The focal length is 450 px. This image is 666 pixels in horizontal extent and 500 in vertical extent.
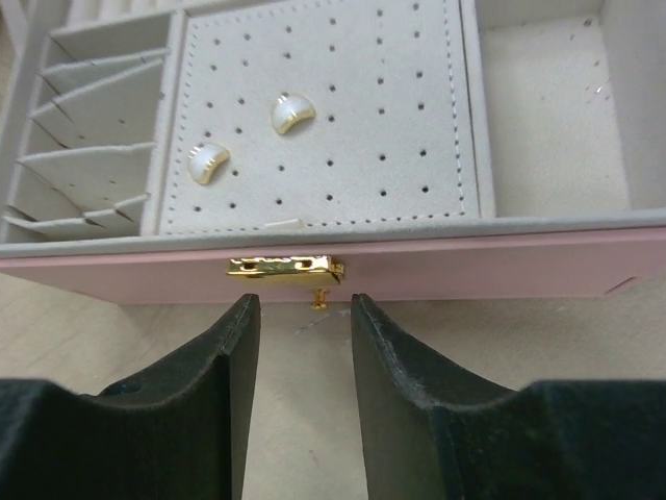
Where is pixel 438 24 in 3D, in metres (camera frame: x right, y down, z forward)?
(0.034, -0.074, 0.150)

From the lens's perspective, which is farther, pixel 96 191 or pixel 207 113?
pixel 96 191

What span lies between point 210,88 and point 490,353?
0.15 m

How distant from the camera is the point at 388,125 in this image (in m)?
0.14

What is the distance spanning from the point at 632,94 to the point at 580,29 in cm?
4.0

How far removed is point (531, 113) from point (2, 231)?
0.20m

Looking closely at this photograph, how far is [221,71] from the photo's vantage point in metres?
0.16

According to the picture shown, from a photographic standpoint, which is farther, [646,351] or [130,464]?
[646,351]

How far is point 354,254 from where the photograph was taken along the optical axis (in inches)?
5.20

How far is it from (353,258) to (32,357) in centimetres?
19.9

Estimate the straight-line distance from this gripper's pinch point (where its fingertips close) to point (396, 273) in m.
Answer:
0.03

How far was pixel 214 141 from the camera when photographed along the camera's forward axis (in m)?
0.15

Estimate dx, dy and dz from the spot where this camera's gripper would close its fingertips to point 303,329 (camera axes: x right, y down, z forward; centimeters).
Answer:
(-0.4, 1.8, 5.5)

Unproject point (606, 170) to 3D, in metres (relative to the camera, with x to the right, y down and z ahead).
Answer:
(0.091, -0.026, 0.154)

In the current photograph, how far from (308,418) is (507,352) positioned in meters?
0.09

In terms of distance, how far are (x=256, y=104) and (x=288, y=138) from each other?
19mm

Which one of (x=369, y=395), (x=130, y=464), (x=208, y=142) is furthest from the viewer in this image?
(x=208, y=142)

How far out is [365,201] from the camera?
136 millimetres

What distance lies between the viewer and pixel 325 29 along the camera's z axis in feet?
0.53

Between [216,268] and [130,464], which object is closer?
[130,464]

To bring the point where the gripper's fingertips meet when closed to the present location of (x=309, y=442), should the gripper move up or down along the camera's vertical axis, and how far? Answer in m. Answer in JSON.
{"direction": "down", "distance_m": 0.062}

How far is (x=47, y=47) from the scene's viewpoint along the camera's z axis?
0.608 feet

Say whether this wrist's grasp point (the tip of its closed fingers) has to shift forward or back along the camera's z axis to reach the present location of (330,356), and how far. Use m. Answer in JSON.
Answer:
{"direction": "forward", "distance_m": 0.049}

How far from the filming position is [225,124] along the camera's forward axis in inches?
6.16

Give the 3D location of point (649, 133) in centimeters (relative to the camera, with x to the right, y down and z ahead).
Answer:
(9.3, -3.4, 13.7)

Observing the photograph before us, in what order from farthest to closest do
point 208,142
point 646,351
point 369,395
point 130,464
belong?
point 646,351, point 208,142, point 369,395, point 130,464

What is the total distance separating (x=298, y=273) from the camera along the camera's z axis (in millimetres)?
134
